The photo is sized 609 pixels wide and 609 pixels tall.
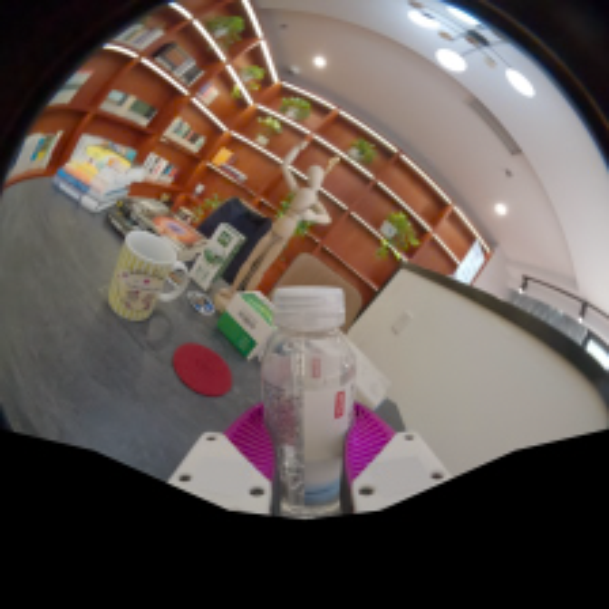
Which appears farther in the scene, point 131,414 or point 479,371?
point 479,371

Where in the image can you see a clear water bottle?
[311, 381]

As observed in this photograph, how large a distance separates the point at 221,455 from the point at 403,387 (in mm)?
705

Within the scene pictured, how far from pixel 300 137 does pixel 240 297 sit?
2508mm

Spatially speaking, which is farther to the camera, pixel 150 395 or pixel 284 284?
pixel 284 284

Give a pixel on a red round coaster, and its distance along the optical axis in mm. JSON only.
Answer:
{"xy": [197, 362], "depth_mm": 283}

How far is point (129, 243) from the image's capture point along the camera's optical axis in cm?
22.7

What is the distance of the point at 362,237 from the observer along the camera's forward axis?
7.689ft

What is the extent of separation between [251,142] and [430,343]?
248.6 cm

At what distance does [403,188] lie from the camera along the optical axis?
86.50 inches

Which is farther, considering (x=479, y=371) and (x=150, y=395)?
(x=479, y=371)

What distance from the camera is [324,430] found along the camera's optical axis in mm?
95

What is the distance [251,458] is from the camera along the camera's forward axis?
0.080 metres

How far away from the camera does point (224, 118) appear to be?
1941 millimetres

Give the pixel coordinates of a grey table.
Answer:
(69, 300)

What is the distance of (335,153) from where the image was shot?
2122mm

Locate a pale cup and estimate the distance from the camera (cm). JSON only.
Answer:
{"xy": [145, 273], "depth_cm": 22.4}

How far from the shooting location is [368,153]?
195.8 centimetres

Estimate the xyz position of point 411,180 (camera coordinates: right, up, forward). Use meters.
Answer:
(1.160, 1.341, 2.163)

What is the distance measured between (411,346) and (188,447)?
29.94 inches

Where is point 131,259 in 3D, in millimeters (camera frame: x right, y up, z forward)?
(-196, 49, 210)
